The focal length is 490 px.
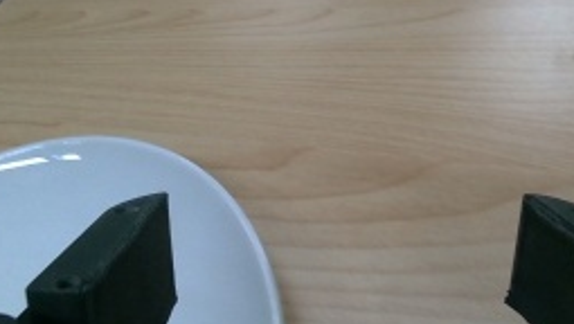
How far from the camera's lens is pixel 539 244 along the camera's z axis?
0.275 ft

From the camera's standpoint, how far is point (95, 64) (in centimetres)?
28.3

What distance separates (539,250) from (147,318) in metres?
0.069

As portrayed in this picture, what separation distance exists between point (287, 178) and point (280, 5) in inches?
4.84

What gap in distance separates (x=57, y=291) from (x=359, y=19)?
0.712ft

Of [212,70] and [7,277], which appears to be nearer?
[7,277]

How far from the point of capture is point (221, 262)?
0.163m

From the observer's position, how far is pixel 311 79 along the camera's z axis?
0.230 m

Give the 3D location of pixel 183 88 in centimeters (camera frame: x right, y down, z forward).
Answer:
(-5.1, -3.6, 24.8)

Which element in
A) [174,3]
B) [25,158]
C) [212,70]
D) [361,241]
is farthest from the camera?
[174,3]

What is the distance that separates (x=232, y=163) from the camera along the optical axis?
20.8 cm

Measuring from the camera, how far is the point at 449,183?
17.5 centimetres

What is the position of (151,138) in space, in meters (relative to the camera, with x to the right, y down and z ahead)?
(-0.062, -0.011, 0.229)

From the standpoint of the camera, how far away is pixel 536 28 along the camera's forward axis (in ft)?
0.708

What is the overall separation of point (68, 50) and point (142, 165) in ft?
0.459

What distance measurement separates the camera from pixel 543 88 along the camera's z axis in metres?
0.193

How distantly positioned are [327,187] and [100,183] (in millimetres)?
93

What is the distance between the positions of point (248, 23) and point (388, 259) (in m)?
0.164

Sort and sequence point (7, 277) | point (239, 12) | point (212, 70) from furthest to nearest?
1. point (239, 12)
2. point (212, 70)
3. point (7, 277)

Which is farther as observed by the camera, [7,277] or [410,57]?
[410,57]

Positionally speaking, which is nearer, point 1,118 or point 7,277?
point 7,277

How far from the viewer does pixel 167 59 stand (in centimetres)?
26.9

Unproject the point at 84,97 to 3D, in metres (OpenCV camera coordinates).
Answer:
(-0.107, -0.034, 0.263)
